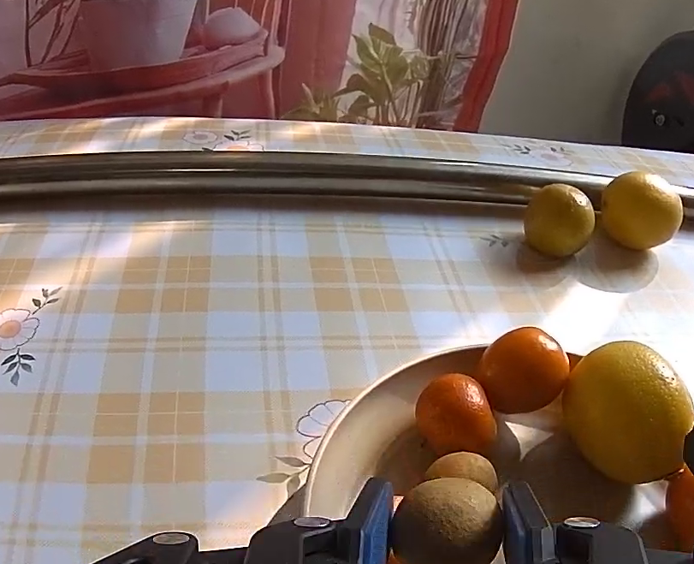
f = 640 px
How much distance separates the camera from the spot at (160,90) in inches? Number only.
27.5

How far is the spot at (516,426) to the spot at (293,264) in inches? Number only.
6.1

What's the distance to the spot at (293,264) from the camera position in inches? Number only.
14.2

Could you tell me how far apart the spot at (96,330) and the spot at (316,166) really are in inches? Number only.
7.0

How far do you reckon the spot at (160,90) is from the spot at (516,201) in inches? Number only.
18.0

